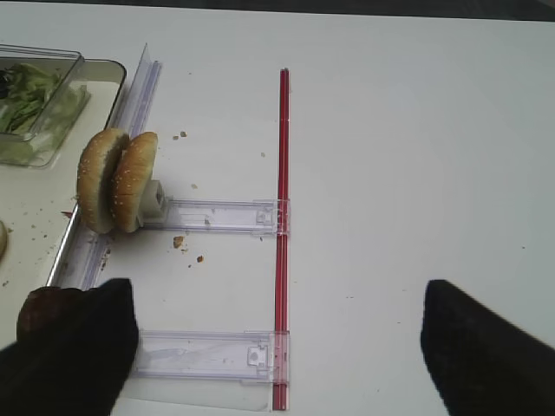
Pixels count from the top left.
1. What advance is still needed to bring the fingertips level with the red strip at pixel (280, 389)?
About 14.1 centimetres.
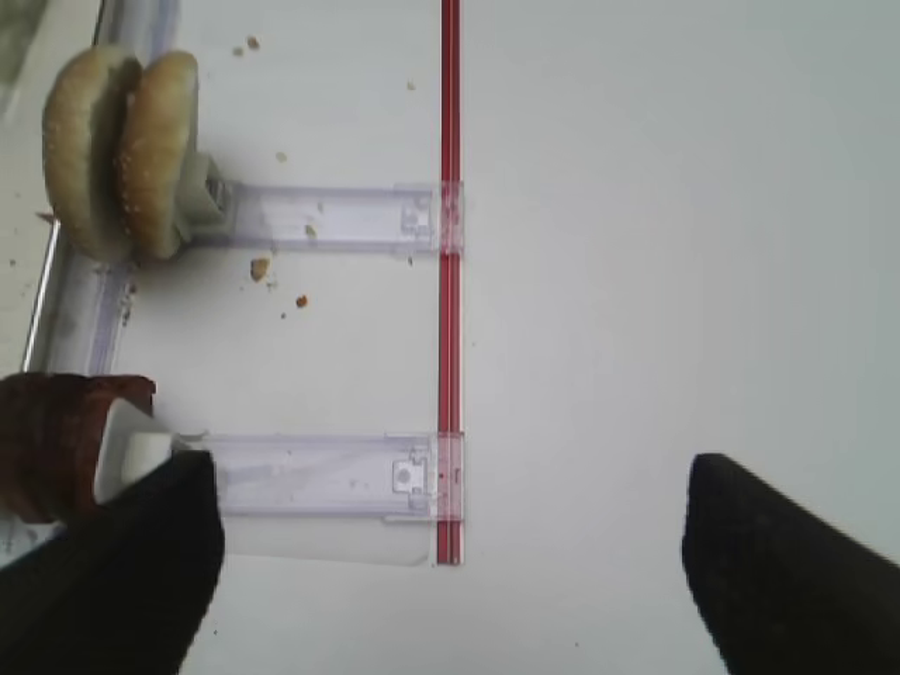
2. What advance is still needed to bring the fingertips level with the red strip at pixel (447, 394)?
About 18.9 centimetres.
